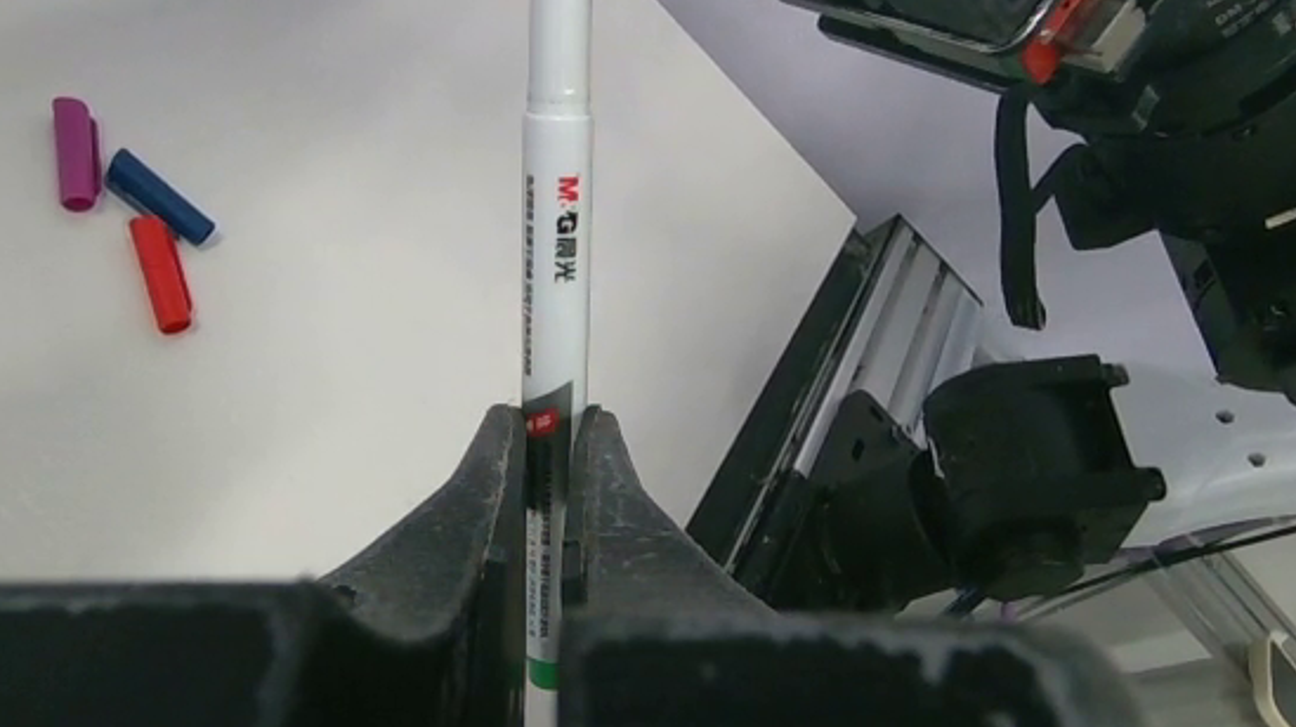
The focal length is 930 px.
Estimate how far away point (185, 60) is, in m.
0.371
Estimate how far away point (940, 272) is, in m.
0.671
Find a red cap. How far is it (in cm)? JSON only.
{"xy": [159, 258], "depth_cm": 31.6}
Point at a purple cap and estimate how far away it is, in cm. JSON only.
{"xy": [79, 175], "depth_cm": 31.4}
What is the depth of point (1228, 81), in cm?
17.1
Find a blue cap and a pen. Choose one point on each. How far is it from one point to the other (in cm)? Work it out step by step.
Blue cap: pixel (133, 182), depth ≈ 32.5 cm
Pen: pixel (558, 119), depth ≈ 12.2 cm
Gap in the image plane ≈ 16.1 cm
Depth gap = 32.5 − 12.2 = 20.3 cm
Distance = √(gap in the image plane² + depth gap²) = √(16.1² + 20.3²) = 25.9 cm
